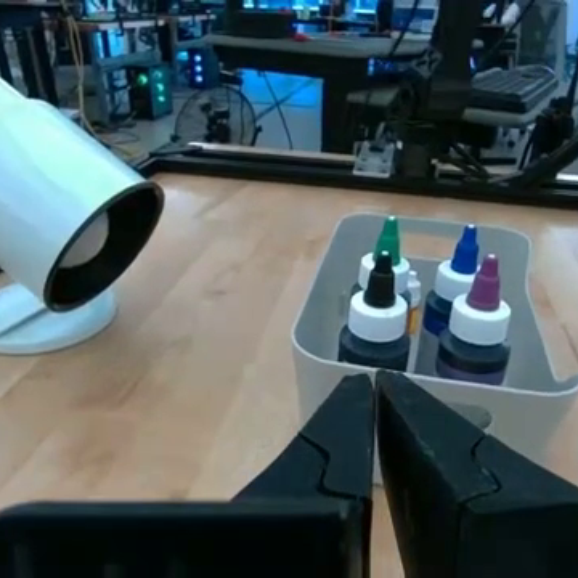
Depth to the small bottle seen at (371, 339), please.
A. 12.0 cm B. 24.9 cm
B. 24.9 cm
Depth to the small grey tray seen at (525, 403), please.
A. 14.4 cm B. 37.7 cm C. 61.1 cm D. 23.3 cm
D. 23.3 cm
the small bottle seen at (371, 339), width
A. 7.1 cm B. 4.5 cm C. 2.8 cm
C. 2.8 cm
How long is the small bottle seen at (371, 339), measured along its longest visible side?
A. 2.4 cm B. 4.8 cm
B. 4.8 cm
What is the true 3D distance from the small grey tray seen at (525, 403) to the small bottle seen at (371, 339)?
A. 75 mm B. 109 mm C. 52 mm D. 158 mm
A. 75 mm
